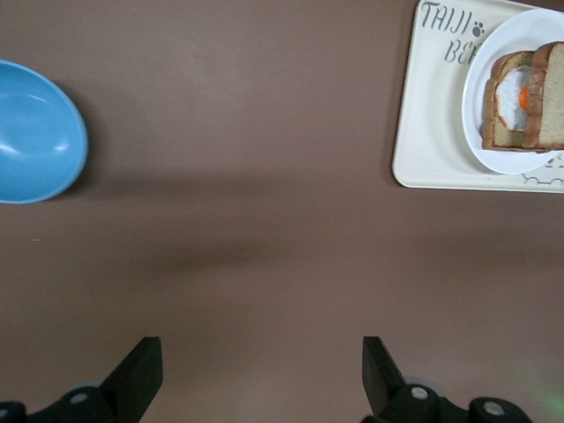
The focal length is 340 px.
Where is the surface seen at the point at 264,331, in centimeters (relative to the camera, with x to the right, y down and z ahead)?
(-3.0, 17.5, 51.4)

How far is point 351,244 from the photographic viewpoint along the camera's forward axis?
0.513 metres

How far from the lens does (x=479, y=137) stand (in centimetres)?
50.9

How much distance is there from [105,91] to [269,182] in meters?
0.217

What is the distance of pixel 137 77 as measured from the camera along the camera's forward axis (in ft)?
1.254

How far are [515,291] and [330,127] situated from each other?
0.484m

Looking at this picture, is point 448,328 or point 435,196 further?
point 448,328

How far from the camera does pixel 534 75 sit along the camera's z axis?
0.448 metres

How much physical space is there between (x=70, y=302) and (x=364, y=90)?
47.0 centimetres

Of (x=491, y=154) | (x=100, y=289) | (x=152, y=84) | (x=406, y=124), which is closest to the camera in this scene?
(x=152, y=84)

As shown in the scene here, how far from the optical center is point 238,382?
0.526 meters

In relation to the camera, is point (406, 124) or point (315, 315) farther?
point (315, 315)

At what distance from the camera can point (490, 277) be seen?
0.604 metres

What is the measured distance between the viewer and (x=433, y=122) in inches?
19.44

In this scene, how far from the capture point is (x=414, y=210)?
526 millimetres

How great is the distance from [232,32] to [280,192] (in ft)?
0.664

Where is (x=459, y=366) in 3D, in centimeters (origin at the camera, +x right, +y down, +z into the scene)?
(33.2, 28.7, 64.3)

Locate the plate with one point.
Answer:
(493, 155)
